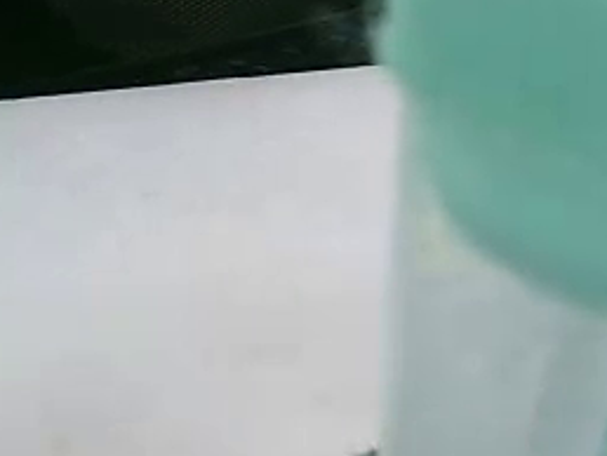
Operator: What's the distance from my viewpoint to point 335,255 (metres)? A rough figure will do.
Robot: ~0.33m.
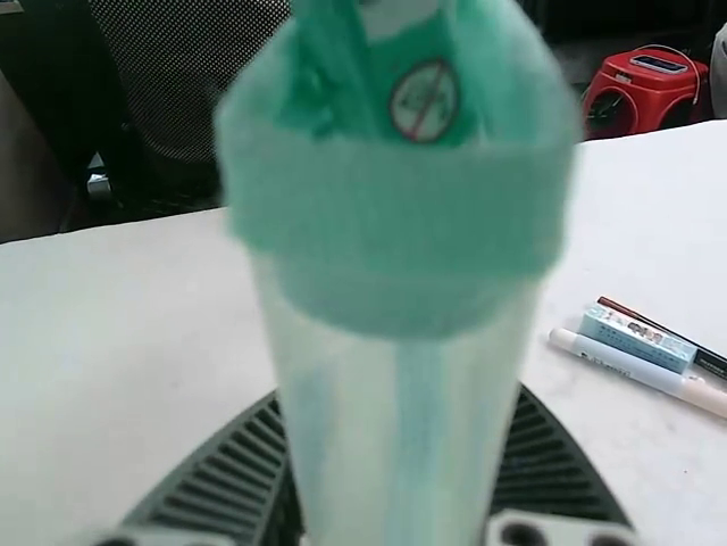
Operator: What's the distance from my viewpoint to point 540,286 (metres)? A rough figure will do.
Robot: ~0.31m.
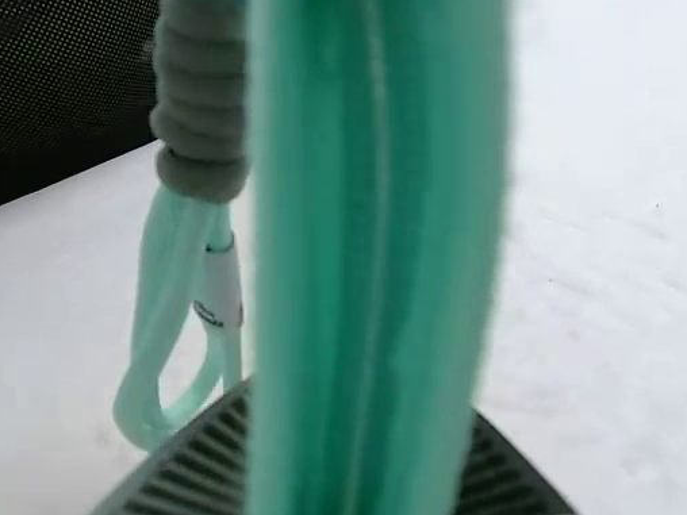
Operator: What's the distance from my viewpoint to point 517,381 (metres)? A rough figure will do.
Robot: ~0.26m.
